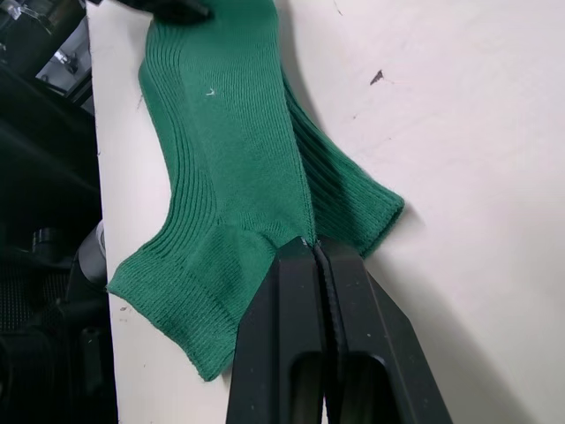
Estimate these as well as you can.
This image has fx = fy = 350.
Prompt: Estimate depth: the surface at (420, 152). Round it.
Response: 5 inches

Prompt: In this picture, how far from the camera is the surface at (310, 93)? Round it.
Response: 6 inches

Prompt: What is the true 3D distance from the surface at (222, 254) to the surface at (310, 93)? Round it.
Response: 3 inches

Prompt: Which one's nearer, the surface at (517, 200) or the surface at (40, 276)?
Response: the surface at (517, 200)

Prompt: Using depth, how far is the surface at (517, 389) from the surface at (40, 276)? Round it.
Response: 22 inches

